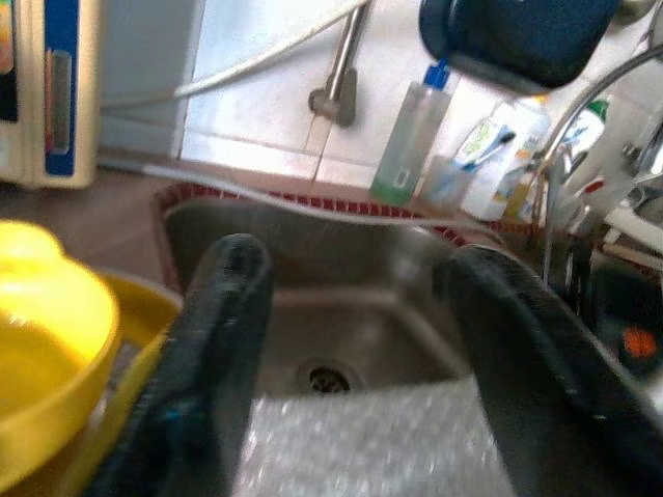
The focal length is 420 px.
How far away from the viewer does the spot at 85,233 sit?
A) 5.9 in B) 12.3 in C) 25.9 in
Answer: B)
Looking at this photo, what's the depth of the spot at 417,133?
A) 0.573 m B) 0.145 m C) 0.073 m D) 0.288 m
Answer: A)
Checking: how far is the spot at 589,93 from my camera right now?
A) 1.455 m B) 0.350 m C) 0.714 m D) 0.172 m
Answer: C)
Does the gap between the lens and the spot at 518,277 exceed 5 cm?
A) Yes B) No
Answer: A)
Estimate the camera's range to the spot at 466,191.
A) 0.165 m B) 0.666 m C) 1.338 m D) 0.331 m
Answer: B)
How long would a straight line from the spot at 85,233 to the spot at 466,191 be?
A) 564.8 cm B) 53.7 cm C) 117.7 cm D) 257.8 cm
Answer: B)
